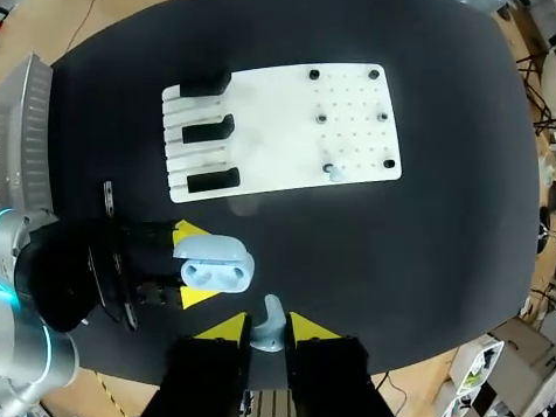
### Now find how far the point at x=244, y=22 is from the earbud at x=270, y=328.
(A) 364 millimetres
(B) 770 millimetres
A

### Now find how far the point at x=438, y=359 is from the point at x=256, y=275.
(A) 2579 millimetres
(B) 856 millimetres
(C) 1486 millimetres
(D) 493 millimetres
C

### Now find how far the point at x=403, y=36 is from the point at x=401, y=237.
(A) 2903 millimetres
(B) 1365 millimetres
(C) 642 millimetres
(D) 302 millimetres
D

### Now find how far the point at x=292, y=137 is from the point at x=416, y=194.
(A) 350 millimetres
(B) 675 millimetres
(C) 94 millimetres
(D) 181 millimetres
D

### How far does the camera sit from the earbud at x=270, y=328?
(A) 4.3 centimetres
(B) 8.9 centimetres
B

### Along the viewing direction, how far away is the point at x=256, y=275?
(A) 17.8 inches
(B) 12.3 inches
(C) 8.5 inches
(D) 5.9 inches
B

